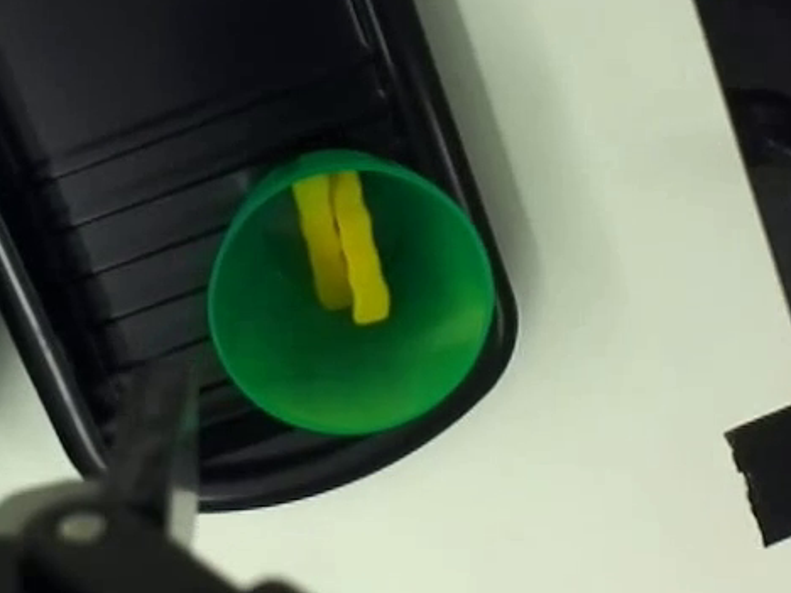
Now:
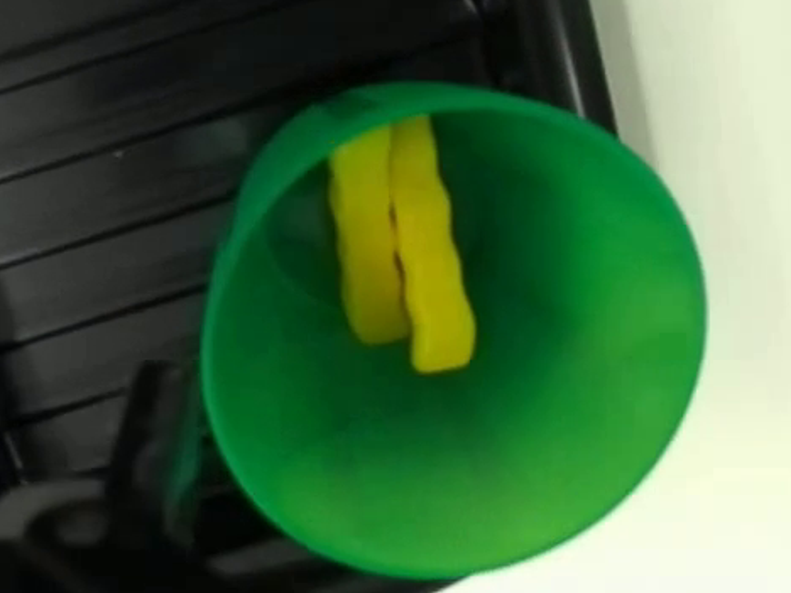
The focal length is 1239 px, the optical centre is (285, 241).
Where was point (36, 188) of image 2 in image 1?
[119, 221]
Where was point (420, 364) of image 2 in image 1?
[357, 318]
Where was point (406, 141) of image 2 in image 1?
[339, 182]
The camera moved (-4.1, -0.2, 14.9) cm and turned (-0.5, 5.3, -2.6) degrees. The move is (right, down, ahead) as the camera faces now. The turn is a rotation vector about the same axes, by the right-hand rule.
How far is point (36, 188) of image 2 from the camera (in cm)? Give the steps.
Same point in image 1: (119, 221)
Lens distortion: small
Without the rotation = (119, 221) rotated by (0.5, -5.3, 2.6) degrees = (2, 199)
Disparity in x = 2 - 36 = -34 px
Pixels from centre = 2 - 285 = -283 px
Depth = (focal length × move right - pixels from centre × move ahead) / disparity = (1239 × (-4.1) - (-283) × 14.9) / (-34) = (-5079.9 - (-4216.7)) / (-34) = -863.2 / (-34) = 25.4 cm
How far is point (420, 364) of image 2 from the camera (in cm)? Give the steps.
Same point in image 1: (357, 318)
Lens distortion: small
Without the rotation = (357, 318) rotated by (0.5, -5.3, 2.6) degrees = (239, 308)
Disparity in x = 239 - 420 = -181 px
Pixels from centre = 239 - 285 = -46 px
Depth = (focal length × move right - pixels from centre × move ahead) / disparity = (1239 × (-4.1) - (-46) × 14.9) / (-181) = (-5079.9 - (-685.4)) / (-181) = -4394.5 / (-181) = 24.3 cm
